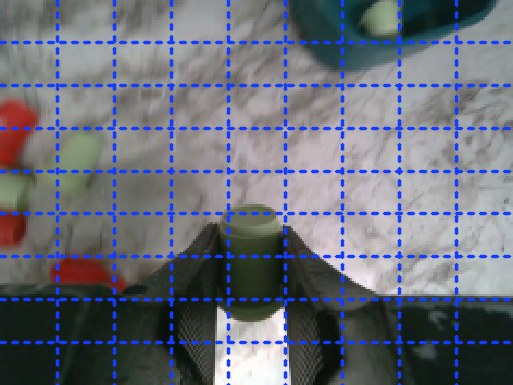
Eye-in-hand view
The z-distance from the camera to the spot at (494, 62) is 32.1 cm.
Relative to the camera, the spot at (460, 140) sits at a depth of 30.3 cm.
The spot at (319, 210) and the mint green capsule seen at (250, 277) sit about 15.6 cm from each other.
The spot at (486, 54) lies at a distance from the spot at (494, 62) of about 1.2 cm.
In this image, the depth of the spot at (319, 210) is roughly 27.1 cm.
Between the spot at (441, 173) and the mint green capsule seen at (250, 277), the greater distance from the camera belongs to the spot at (441, 173).
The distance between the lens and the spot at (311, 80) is 28.5 cm.
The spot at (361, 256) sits 27.2 cm from the camera.
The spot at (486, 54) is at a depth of 32.1 cm.
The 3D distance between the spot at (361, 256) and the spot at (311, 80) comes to 16.3 cm.
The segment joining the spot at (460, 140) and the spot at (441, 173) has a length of 4.2 cm.
